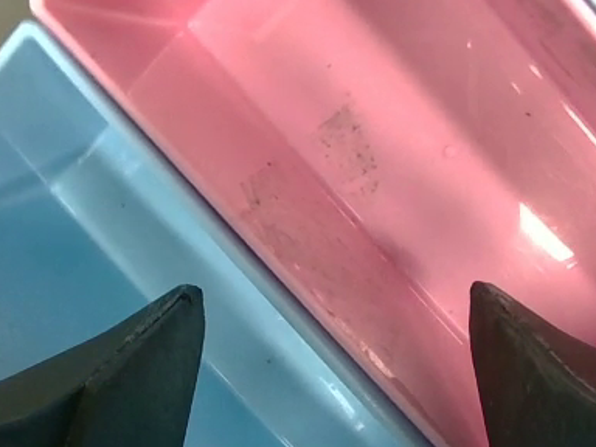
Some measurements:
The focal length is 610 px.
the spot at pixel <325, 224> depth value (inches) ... 6.6
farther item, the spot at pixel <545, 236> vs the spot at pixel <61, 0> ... spot at pixel <545, 236>
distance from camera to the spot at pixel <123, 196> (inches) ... 7.8
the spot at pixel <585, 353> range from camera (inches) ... 3.8
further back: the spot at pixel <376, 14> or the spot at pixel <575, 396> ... spot at pixel <376, 14>
